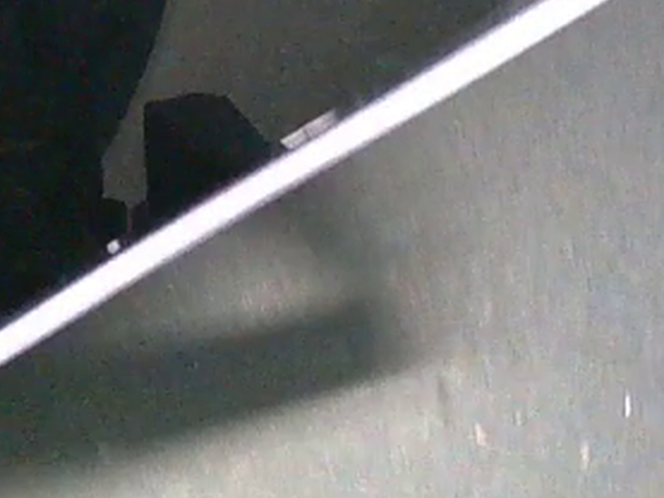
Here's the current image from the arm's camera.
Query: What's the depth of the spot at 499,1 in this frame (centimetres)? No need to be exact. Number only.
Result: 11
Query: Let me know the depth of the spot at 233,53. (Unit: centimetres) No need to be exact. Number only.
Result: 10
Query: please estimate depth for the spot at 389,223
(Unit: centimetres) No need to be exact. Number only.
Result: 11
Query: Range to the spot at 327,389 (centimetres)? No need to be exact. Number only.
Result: 11
